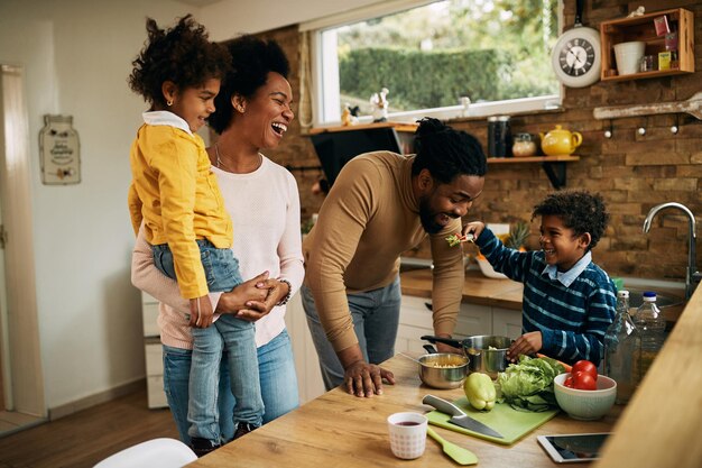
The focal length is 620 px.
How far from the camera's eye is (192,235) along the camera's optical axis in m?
1.51

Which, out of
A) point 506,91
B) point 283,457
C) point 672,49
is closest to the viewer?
point 283,457

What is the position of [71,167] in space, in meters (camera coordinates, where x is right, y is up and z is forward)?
(-1.75, 0.41, 3.87)

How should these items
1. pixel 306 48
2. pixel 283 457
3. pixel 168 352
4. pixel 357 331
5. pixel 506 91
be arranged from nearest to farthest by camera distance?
pixel 283 457 < pixel 168 352 < pixel 357 331 < pixel 506 91 < pixel 306 48

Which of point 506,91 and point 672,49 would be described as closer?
point 672,49

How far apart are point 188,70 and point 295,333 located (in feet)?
7.49

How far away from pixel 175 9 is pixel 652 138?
3.38m

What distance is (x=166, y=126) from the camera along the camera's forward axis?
5.06 ft

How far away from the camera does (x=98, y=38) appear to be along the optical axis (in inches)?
158

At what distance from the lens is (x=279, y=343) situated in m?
1.77

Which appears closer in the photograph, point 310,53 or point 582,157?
point 582,157

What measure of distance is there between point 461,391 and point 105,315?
321 cm

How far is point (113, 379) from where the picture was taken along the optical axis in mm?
4172

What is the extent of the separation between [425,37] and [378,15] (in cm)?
33

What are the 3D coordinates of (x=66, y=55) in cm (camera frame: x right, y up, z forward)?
(-177, 111, 385)

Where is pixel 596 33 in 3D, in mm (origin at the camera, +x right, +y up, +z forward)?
(1121, 918, 2826)

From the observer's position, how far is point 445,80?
3594 millimetres

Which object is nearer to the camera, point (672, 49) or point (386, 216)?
point (386, 216)

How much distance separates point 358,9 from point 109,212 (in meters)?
2.09

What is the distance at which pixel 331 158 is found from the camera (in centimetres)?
382

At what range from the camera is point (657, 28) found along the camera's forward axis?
8.38ft

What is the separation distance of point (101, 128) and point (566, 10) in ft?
9.57

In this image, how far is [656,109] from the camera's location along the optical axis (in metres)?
2.69
